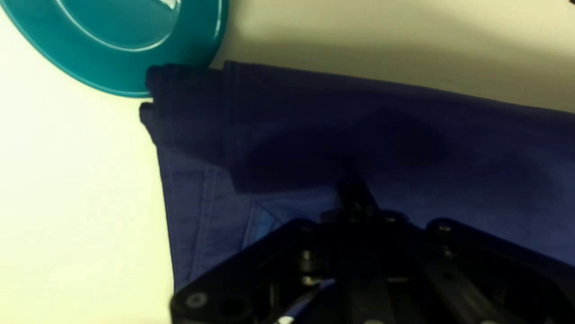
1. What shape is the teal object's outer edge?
Round and curved
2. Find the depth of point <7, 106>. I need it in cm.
17.4 centimetres
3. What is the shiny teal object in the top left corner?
A plate or shallow dish
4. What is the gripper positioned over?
The gripper is over the folded dark blue fabric.
